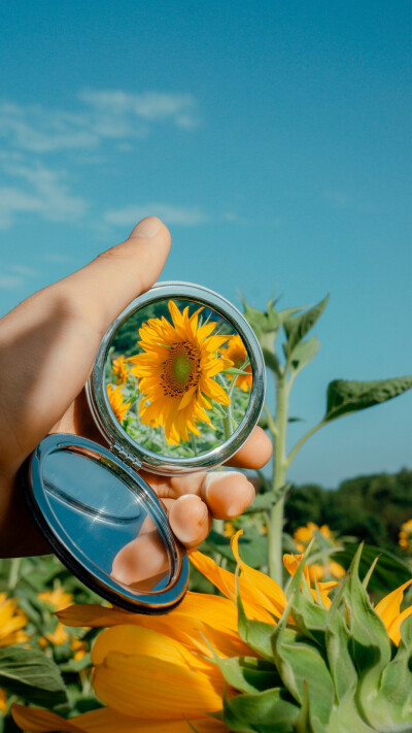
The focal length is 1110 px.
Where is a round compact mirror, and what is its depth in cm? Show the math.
Location: (147, 425)
Opposite edges: (86, 582), (209, 292)
Size in pixels = sqrt((209 - 86)^2 + (582 - 292)^2) = 315 px
Physical size ≈ 11.5 cm
Depth = focal length * physical size / size in pixels = 1110 * 11.5 / 315 = 40.5 cm
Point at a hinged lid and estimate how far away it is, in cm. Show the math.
Location: (104, 523)
Opposite edges: (40, 442), (172, 605)
Size in pixels = sqrt((172 - 40)^2 + (605 - 442)^2) = 210 px
Physical size ≈ 6.7 cm
Depth = focal length * physical size / size in pixels = 1110 * 6.7 / 210 = 35.4 cm
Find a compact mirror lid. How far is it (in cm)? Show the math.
Location: (177, 379)
Opposite edges: (163, 472), (194, 285)
Size in pixels = sqrt((194 - 163)^2 + (472 - 285)^2) = 190 px
Physical size ≈ 7.0 cm
Depth = focal length * physical size / size in pixels = 1110 * 7.0 / 190 = 40.9 cm
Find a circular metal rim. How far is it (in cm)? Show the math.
Location: (123, 435)
Opposite edges: (147, 468), (211, 291)
Size in pixels = sqrt((211 - 147)^2 + (468 - 291)^2) = 188 px
Physical size ≈ 6.9 cm
Depth = focal length * physical size / size in pixels = 1110 * 6.9 / 188 = 40.7 cm
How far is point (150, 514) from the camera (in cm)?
38.1
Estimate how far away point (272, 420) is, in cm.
46.3
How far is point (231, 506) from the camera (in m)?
0.399
